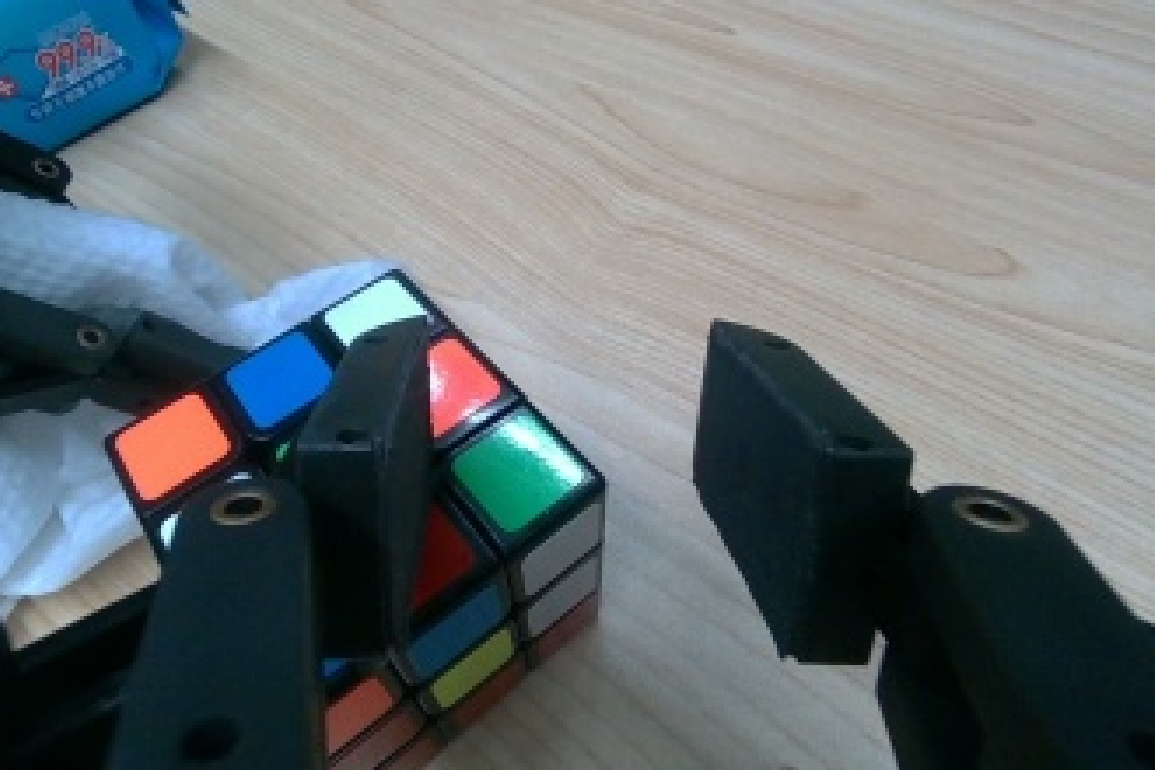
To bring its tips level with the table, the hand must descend 5.7 cm.
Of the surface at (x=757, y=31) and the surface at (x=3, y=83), the surface at (x=757, y=31) is lower.
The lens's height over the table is 15.0 cm.
